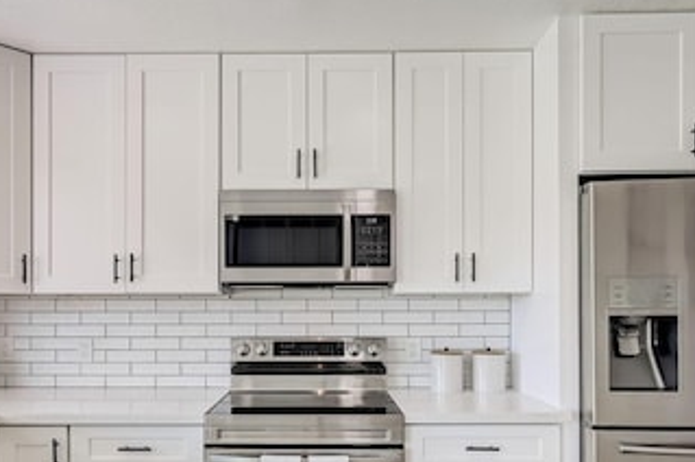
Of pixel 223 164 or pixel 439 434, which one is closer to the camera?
pixel 439 434

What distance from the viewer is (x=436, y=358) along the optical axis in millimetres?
2996

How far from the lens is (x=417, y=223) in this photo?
293 centimetres

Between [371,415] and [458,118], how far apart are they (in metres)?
1.34

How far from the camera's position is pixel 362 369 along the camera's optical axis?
309 cm

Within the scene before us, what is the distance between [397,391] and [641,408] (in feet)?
3.59

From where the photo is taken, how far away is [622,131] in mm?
2629

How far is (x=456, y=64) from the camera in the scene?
9.83 ft

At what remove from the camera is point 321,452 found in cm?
240

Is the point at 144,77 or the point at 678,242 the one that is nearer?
the point at 678,242

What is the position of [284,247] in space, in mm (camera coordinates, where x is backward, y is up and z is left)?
(-2890, -81, 281)

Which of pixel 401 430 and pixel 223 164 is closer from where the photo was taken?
pixel 401 430

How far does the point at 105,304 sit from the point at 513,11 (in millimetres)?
2216

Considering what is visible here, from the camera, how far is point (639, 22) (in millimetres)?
2660

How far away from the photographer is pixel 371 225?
2.90m

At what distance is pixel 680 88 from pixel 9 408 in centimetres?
288

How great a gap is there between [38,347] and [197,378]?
2.62 ft

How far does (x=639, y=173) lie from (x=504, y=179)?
1.79ft

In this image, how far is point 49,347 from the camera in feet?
10.3

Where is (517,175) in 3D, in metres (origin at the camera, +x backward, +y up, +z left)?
(-2.94, 0.23, -0.73)

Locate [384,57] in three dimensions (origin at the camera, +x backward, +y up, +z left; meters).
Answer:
(-2.99, 0.73, -0.15)
